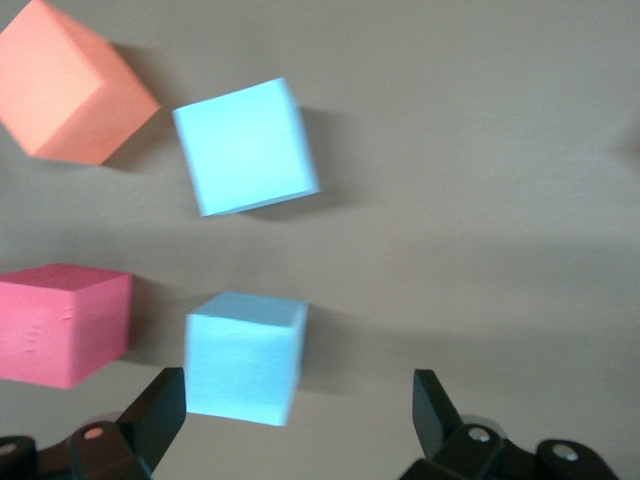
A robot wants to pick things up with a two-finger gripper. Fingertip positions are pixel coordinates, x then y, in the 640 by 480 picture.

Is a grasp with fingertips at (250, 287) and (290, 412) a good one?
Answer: Yes

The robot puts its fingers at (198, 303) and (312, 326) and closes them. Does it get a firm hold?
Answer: Yes

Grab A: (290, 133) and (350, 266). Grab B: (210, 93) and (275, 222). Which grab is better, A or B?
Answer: B

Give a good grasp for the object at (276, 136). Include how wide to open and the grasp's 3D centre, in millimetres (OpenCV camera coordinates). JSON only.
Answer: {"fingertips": [[241, 86], [266, 224]], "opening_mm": 85, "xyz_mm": [-43, -54, 239]}

